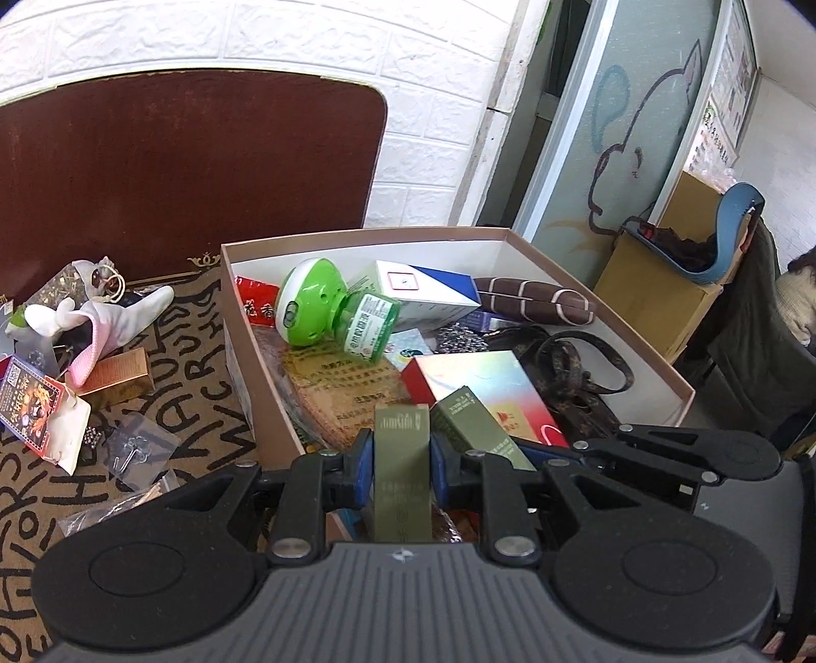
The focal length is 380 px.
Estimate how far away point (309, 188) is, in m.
0.400
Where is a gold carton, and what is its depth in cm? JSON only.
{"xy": [120, 373], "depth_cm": 23.9}
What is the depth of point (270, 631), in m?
0.039
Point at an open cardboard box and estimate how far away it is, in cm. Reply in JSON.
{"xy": [638, 346], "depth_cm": 29.5}
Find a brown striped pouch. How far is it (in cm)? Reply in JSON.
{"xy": [536, 300], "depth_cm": 31.2}
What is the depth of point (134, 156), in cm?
26.4
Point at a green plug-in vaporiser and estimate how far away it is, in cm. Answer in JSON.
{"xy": [327, 310], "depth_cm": 23.8}
